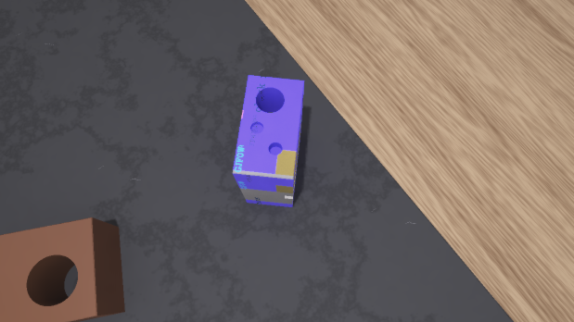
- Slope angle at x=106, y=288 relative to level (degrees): 90
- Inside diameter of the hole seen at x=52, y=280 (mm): 34
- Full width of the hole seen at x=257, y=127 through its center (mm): 9
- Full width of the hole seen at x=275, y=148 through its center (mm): 9
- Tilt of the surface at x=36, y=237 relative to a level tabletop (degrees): 0
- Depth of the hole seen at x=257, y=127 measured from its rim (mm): 4
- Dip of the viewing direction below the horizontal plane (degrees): 69
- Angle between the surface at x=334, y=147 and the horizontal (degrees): 0
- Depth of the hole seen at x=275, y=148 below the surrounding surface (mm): 7
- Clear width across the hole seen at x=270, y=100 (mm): 19
